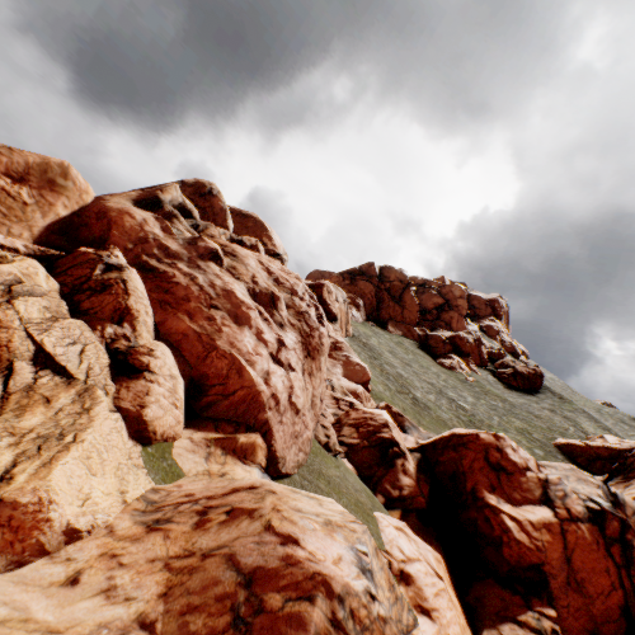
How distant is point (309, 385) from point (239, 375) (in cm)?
303

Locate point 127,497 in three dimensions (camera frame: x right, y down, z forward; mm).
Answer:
(-2912, 2763, 5986)

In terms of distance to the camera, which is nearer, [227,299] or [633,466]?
[227,299]

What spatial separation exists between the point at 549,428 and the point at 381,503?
44.2 metres

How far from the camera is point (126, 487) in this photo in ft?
20.1

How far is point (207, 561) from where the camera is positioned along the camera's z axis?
14.6 feet

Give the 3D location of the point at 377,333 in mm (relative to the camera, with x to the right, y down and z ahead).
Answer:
(8529, 2449, 58265)

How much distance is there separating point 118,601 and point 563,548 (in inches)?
538

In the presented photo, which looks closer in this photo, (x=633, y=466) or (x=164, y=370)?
(x=164, y=370)

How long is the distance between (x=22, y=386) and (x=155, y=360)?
2.52 meters

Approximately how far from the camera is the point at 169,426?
26.0ft

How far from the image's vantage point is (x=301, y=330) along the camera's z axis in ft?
41.7

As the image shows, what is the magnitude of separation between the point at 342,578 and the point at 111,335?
685 centimetres

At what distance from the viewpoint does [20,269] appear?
295 inches

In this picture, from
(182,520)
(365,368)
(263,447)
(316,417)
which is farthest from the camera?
(365,368)

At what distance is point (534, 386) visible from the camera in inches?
2424

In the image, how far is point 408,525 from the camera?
12.1m

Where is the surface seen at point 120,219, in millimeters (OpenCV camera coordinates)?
(-5369, -2634, 11037)

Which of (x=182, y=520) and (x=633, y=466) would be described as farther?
(x=633, y=466)

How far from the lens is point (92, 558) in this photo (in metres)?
4.62

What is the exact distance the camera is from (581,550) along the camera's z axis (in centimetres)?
1277

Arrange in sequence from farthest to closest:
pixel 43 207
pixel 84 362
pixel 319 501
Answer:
pixel 43 207 → pixel 84 362 → pixel 319 501

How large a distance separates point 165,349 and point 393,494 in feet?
28.8
